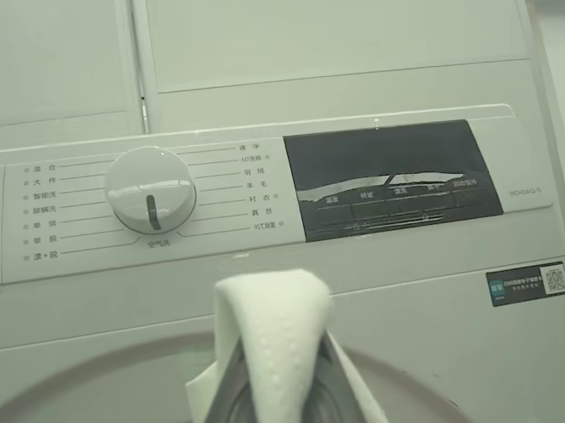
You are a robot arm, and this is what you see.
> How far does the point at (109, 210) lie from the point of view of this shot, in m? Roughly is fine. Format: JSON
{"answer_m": 0.25}
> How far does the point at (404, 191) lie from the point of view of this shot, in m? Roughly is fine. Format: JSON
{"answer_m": 0.29}
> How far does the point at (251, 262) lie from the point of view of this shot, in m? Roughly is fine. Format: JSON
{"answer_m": 0.26}
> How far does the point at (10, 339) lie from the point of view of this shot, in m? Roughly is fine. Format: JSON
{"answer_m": 0.23}
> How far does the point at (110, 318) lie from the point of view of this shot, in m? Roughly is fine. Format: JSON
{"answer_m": 0.24}
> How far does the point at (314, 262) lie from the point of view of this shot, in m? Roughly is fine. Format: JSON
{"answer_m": 0.27}
